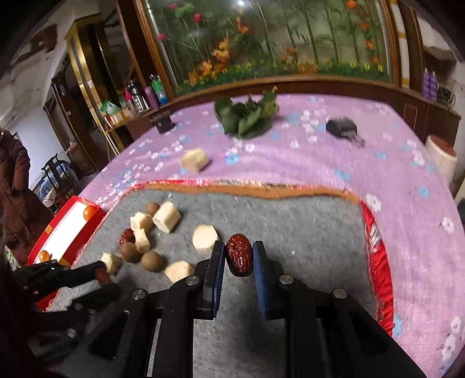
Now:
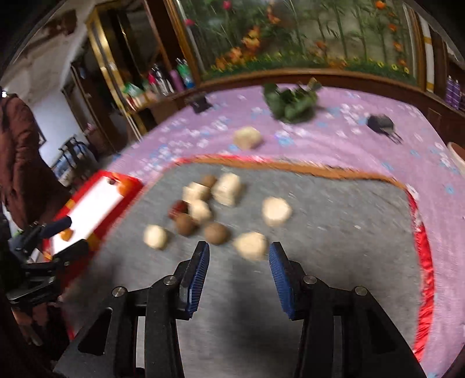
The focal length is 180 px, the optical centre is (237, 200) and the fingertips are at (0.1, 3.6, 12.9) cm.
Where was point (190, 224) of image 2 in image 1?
[135, 252]
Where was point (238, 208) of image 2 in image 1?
[177, 235]
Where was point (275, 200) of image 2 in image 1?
[204, 228]
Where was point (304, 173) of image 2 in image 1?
[241, 194]
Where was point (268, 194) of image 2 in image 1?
[202, 221]
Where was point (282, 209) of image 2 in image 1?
[208, 238]
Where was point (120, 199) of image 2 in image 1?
[86, 225]
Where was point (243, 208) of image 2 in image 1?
[181, 235]
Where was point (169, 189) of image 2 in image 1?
[124, 216]
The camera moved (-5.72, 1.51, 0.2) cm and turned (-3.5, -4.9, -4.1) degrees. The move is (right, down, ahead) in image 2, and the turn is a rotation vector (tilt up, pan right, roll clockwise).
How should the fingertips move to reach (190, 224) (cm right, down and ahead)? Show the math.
Match in image 1: (135, 252)
Lens distortion: too large to triangulate
Depth: about 17.9 cm
Right of the camera: about -4.8 cm
Down from the camera: about 2.5 cm
From the fingertips = (right, down, depth) - fingertips = (-4.8, 2.5, 17.9) - (0.1, 3.6, 12.9) = (-4.9, -1.1, 5.0) cm
Between the fingers? no
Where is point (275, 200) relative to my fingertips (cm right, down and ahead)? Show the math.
Match in image 1: (204, 228)
Lens distortion: small
Without the rotation = (204, 228) rotated by (3.5, 4.9, 4.1) degrees = (218, 215)
Shift in x = 218 - 275 = -57 px
Pixels from centre = 218 - 237 = -19 px
Depth = (focal length * move right - pixels from centre * move ahead) / shift = (180 * (-5.72) - (-19) * 0.2) / (-57) = (-1029.6 - (-3.8)) / (-57) = -1025.8 / (-57) = 18.0 cm
Right of the camera: about 4.0 cm
Down from the camera: about 0.0 cm
From the fingertips = (right, down, depth) - fingertips = (4.0, 0.0, 18.0) - (0.1, 3.6, 12.9) = (3.9, -3.6, 5.1) cm
Between the fingers? no
